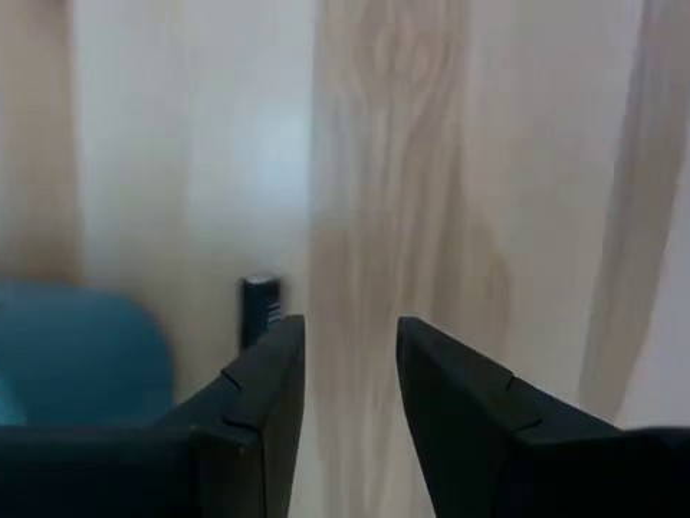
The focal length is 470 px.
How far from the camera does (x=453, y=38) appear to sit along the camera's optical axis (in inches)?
5.51

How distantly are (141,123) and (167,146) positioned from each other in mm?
13

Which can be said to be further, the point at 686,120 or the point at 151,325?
the point at 151,325

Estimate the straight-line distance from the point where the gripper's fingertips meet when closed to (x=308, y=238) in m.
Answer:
0.057

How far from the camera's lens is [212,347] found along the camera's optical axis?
0.171 metres

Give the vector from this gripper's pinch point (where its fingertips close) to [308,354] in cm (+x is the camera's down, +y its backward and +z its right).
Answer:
(1.4, -5.5, -1.5)

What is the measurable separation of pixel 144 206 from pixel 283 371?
116 mm

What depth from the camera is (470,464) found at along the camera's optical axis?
0.230ft

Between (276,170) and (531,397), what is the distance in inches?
4.35

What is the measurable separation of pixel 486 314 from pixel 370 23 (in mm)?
97

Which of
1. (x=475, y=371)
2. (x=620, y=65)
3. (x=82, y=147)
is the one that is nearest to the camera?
(x=475, y=371)

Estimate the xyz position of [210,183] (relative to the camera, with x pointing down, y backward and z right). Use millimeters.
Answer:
(-26, -160, -47)

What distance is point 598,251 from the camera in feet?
0.474

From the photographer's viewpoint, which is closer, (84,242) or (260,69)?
(260,69)

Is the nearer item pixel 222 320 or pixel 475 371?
pixel 475 371

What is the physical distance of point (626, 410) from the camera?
0.151 meters

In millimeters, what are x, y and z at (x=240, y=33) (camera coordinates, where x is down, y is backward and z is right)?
(-73, -149, -34)

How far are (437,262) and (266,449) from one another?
0.330 feet

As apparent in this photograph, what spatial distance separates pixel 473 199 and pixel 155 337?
4.77 inches

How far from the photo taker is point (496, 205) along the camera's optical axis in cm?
14.6

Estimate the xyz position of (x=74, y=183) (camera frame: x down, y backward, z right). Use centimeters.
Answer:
(-2.9, -16.8, -10.3)

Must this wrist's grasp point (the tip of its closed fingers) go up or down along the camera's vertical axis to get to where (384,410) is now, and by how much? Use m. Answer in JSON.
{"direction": "down", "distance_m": 0.033}

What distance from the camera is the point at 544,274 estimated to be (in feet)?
0.485

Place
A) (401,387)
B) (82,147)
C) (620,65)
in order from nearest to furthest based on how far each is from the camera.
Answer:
(401,387)
(620,65)
(82,147)

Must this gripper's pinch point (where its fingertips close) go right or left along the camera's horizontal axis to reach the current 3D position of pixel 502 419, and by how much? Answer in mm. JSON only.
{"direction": "right", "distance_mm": 20}

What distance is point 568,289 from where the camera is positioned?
0.148 meters

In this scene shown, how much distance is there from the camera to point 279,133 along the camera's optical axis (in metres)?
0.153
